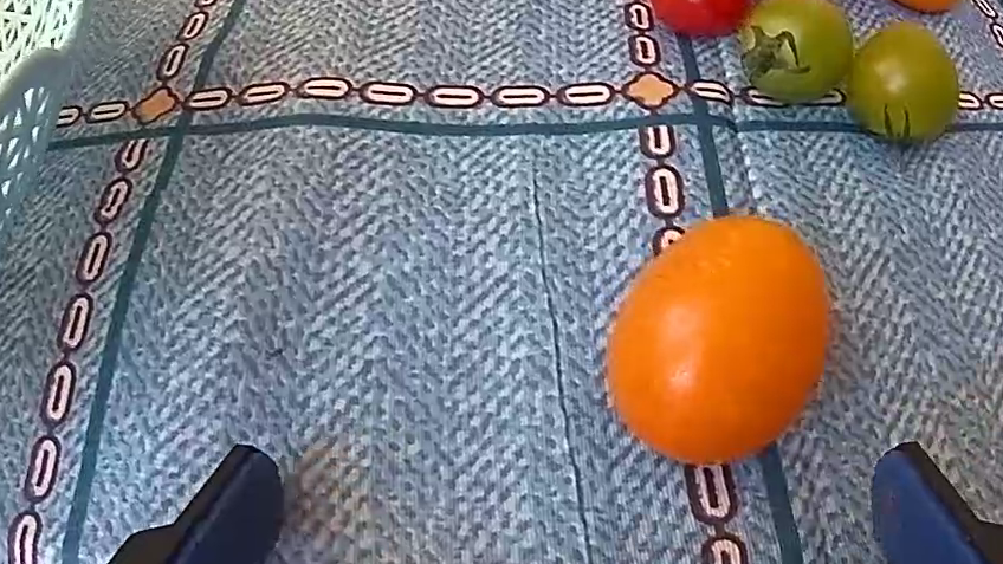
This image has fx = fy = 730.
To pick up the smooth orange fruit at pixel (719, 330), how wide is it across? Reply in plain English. Around 3.4 cm across.
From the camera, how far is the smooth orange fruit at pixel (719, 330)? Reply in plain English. It's roughly 10.5 cm from the lens.
